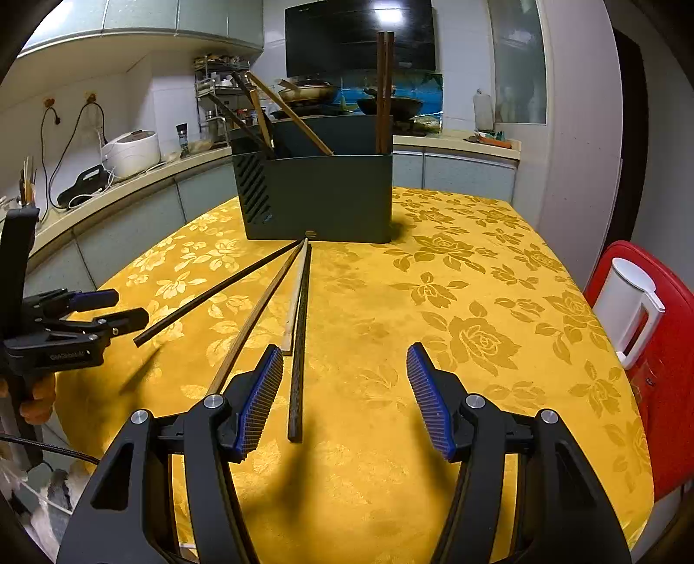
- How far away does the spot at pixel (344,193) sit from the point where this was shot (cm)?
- I'd say 31.0 centimetres.
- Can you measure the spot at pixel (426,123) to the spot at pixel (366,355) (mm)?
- Just about 1517 millimetres.
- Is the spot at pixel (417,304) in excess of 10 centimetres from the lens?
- Yes.
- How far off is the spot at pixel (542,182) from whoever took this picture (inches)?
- Estimated at 24.1 inches.
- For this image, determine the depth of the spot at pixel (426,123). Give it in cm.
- Estimated at 127.0 centimetres.
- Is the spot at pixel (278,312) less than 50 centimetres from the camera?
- Yes.
